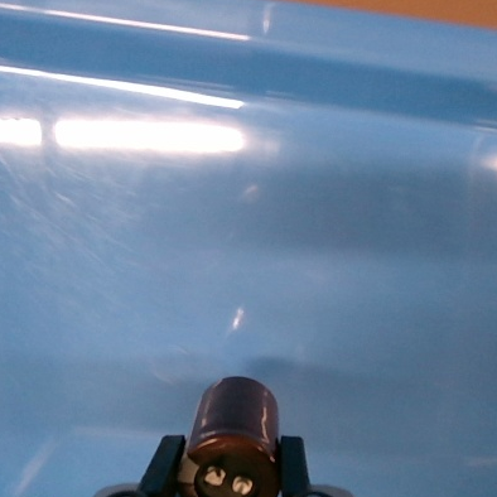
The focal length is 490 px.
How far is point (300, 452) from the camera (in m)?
0.149
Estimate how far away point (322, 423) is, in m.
0.208
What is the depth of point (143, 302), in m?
0.197
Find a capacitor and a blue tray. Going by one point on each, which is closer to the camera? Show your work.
Capacitor: pixel (230, 469), depth: about 13.6 cm
Blue tray: pixel (133, 198), depth: about 18.7 cm
Depths: 13.6 < 18.7
Answer: capacitor
